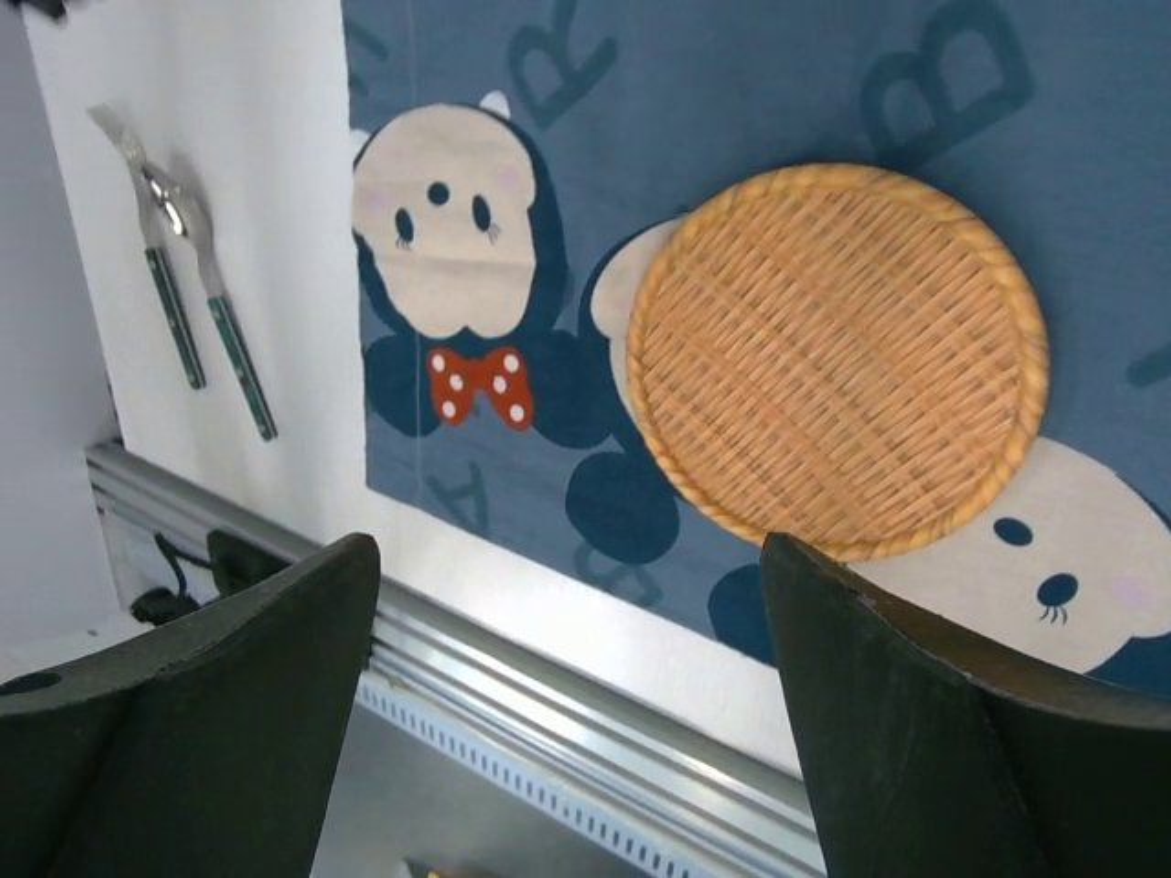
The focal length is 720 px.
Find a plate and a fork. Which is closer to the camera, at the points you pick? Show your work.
Plate: at (838, 357), depth ~ 31.8 cm
Fork: at (152, 255), depth ~ 55.3 cm
Depths: 31.8 < 55.3
Answer: plate
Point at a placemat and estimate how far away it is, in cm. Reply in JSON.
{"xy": [730, 92], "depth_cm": 30.6}
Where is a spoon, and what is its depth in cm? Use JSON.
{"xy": [220, 311], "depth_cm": 53.5}
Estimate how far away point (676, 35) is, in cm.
30.9
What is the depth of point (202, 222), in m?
0.517
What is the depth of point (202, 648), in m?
0.085
